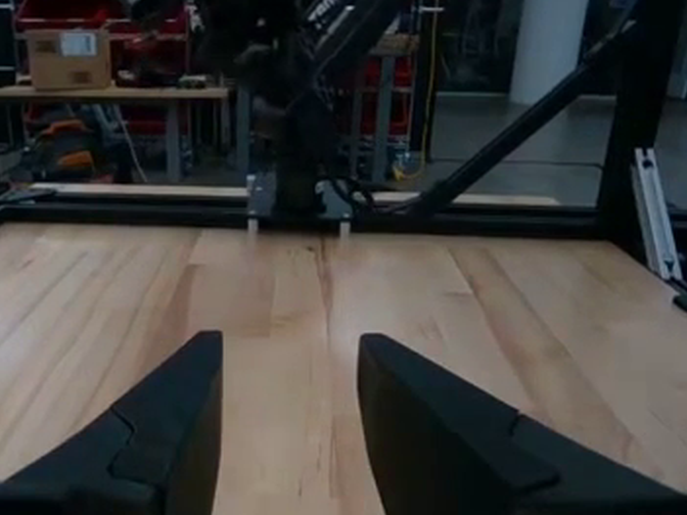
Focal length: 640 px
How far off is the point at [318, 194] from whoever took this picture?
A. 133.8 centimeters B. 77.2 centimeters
B.
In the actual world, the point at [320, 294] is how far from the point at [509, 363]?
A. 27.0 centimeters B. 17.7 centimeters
B.
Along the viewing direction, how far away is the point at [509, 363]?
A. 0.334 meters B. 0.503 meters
B.
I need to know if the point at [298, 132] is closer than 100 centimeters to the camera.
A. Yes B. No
A.
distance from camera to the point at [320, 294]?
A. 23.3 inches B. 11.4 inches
A.
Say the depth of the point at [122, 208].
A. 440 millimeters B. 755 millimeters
B.
